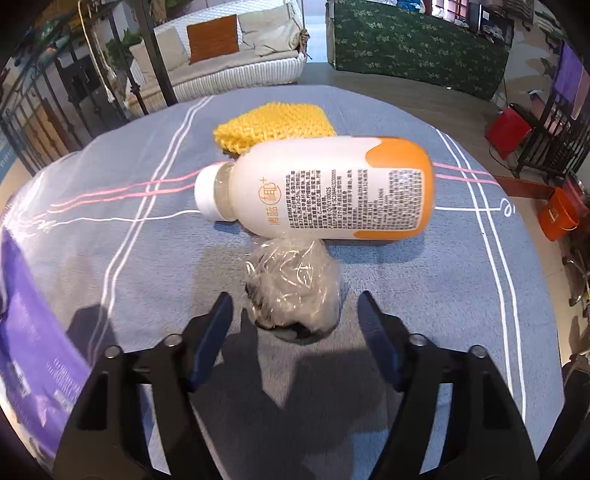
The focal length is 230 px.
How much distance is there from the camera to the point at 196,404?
9.9 centimetres

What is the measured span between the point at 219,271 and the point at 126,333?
0.09 meters

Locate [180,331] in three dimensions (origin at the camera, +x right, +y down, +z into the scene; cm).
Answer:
(-7.5, 5.9, 12.3)

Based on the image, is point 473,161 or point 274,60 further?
point 274,60

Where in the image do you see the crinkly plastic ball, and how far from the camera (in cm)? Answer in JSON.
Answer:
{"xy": [292, 291], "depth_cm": 11.1}

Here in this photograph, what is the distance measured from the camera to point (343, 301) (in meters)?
0.13

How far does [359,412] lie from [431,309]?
7.4cm

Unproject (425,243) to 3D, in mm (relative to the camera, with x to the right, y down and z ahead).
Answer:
(90, 3, 141)

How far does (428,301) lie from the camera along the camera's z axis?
121 mm

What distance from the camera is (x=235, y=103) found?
0.26 m

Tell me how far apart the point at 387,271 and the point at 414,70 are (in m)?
2.25

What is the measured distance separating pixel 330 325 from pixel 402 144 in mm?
104

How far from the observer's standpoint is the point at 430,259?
13.5 centimetres

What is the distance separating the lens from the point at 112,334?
0.387ft

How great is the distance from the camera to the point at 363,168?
0.346 feet

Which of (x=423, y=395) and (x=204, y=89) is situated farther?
(x=204, y=89)

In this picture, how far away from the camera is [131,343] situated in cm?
11.5

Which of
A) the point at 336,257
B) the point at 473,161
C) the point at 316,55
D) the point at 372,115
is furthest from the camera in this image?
the point at 316,55
